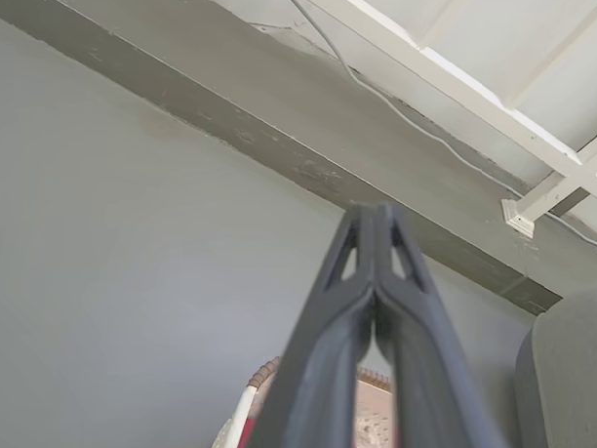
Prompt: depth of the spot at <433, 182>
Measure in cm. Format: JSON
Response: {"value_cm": 85.8}

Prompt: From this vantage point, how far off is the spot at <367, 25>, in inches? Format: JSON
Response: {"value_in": 27.9}

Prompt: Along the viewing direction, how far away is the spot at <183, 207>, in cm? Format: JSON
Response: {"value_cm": 64.6}

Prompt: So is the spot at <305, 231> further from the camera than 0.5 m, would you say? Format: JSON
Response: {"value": true}

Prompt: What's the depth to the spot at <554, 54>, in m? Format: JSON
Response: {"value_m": 0.690}

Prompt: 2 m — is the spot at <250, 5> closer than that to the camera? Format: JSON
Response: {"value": true}

